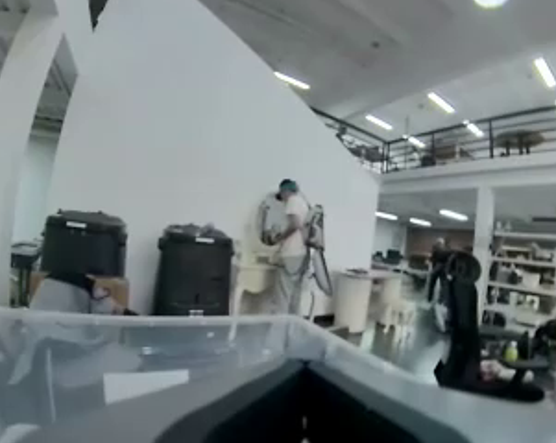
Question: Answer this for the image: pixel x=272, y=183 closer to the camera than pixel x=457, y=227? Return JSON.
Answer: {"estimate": true}

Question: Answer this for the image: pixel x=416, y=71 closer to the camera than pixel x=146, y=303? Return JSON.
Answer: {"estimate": false}

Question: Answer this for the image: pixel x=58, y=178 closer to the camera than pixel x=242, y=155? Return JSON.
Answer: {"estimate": true}

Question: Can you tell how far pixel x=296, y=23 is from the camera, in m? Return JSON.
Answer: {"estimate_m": 5.83}

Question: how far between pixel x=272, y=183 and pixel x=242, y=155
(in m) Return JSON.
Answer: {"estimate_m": 0.47}

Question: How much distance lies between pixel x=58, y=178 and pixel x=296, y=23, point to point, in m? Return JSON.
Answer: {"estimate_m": 6.17}

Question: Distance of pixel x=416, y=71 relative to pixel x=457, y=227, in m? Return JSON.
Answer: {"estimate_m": 5.60}

